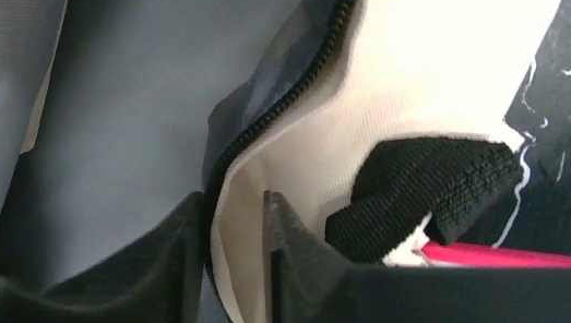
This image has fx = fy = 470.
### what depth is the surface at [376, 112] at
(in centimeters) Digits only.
13.6

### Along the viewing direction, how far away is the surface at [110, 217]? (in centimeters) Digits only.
19.1

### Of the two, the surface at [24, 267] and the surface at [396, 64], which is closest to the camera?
surface at [396, 64]

